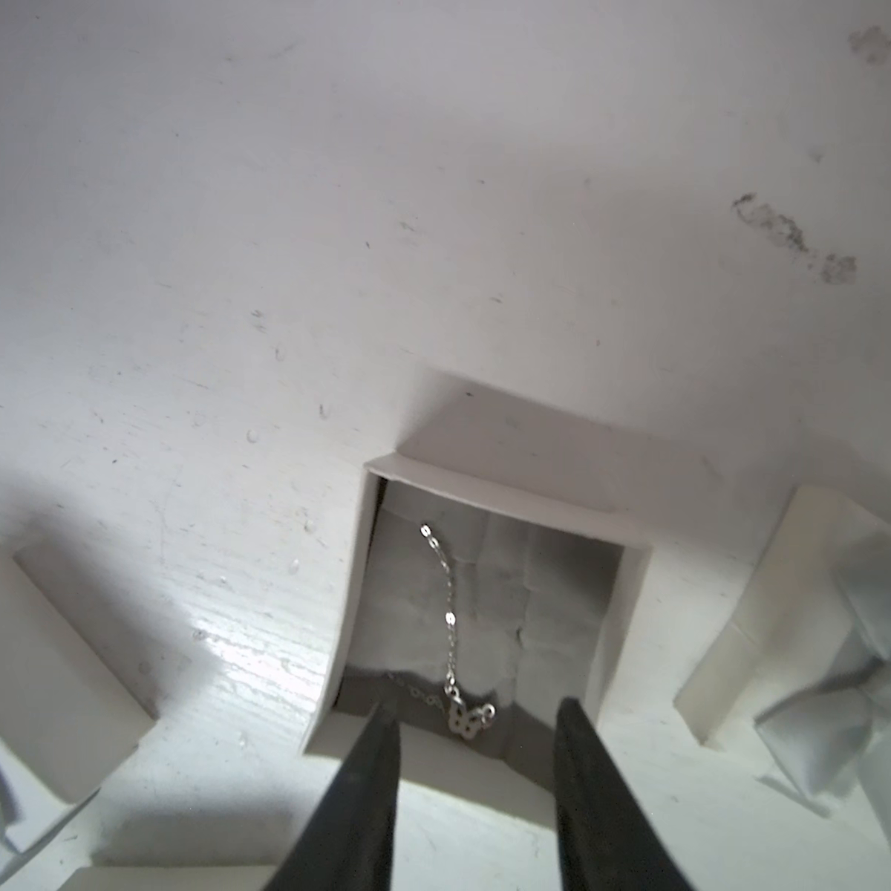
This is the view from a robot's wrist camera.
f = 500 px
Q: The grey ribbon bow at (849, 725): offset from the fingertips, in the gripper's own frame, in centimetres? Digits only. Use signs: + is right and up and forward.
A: (9.1, -2.6, 1.9)
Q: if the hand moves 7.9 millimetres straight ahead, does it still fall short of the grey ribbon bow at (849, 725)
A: Yep.
